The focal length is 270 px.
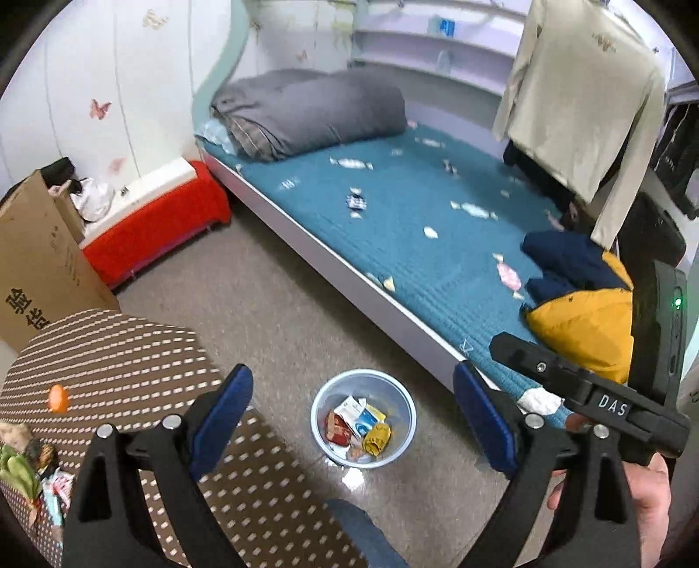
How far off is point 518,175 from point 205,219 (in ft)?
5.399

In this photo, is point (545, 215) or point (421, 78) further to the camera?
point (421, 78)

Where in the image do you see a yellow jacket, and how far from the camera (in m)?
(581,328), 0.401 m

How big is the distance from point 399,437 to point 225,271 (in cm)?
101.8

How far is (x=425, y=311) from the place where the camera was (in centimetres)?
57.5

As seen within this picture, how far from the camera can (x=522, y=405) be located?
44.4 cm

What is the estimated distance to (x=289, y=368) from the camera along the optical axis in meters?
0.914

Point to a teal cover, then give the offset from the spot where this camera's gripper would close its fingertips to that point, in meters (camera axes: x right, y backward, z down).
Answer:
(437,227), offset (0.254, -0.624, -0.223)

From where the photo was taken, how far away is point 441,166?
105.1cm

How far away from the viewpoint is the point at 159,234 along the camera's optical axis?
104.1cm

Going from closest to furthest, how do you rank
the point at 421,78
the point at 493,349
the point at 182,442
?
the point at 182,442
the point at 493,349
the point at 421,78

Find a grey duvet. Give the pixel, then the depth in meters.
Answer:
(305, 114), 0.913 meters

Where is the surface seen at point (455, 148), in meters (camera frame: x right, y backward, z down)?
(0.560, -1.224, -0.768)

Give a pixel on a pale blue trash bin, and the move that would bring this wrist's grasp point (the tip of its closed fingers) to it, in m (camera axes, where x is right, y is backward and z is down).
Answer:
(395,395), offset (0.114, -0.521, 0.234)

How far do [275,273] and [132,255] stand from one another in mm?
748

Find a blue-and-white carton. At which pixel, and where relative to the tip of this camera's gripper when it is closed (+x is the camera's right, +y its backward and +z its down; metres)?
(356,414), offset (0.016, -0.612, 0.332)

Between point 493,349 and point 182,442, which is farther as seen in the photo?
point 493,349

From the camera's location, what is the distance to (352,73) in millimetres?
1042

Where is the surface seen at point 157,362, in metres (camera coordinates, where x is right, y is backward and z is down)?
(-0.167, -0.181, 0.061)

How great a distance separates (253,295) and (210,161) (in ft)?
2.572

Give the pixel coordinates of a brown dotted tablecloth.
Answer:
(114, 349)

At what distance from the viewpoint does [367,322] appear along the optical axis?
1.044m

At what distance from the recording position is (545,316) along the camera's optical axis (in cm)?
47.7
